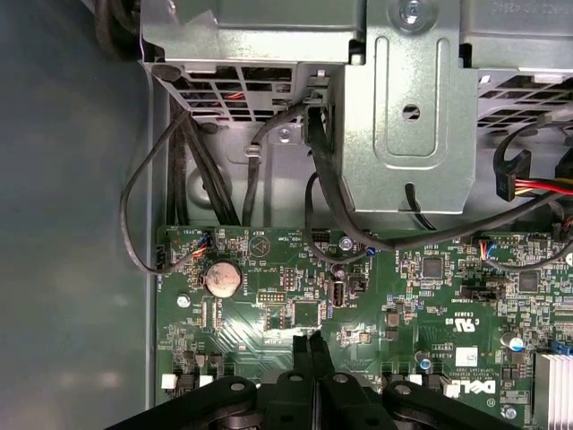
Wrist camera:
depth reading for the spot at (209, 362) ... 20.8 cm.
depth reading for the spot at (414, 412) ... 9.6 cm.
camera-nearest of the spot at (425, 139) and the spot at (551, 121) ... The spot at (425, 139).
